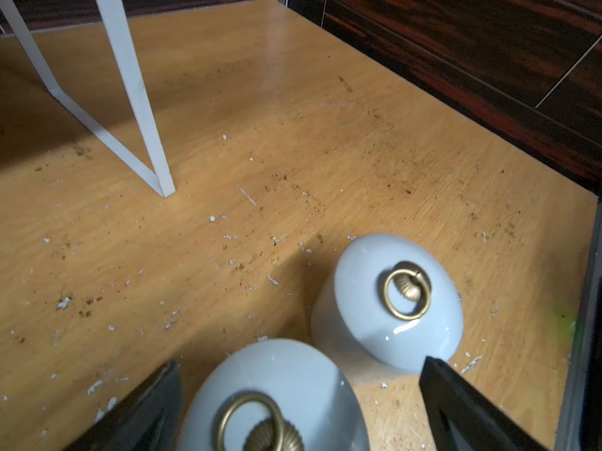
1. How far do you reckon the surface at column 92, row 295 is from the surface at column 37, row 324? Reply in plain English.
Roughly 3.2 centimeters in a straight line.
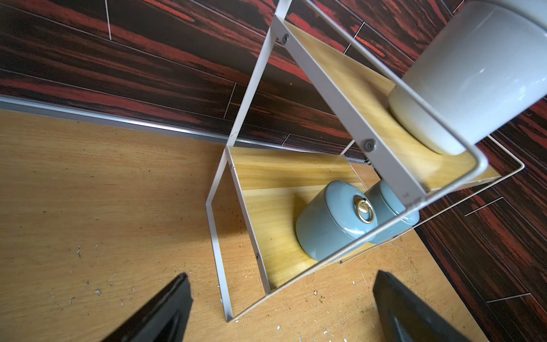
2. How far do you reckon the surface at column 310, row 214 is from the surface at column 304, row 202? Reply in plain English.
Roughly 7.3 centimeters in a straight line.
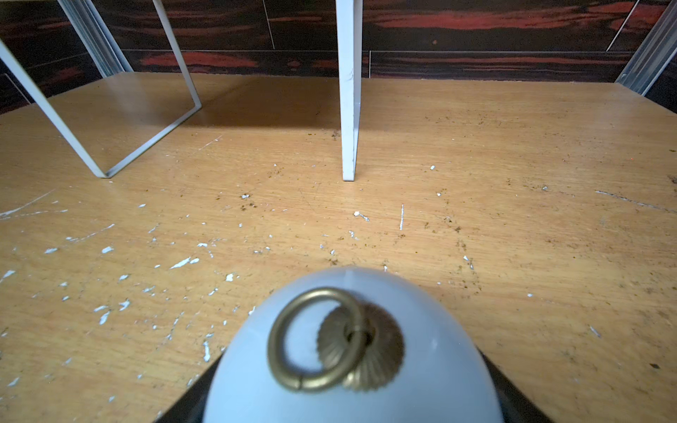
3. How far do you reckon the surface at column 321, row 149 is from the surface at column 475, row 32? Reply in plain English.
Roughly 40.9 centimeters in a straight line.
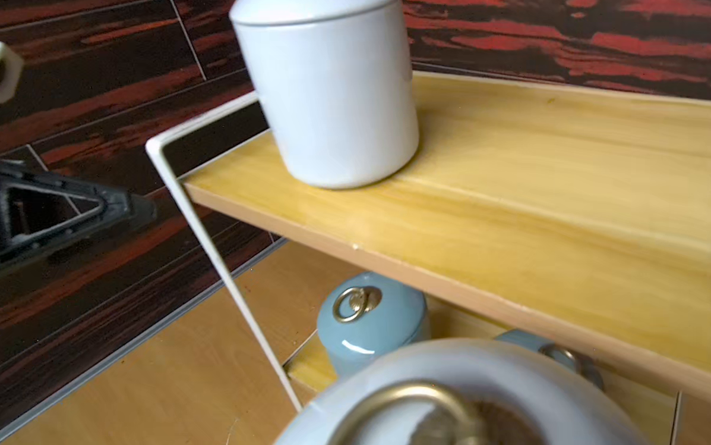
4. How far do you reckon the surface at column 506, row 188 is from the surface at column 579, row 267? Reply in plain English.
Roughly 5.9 centimeters in a straight line.
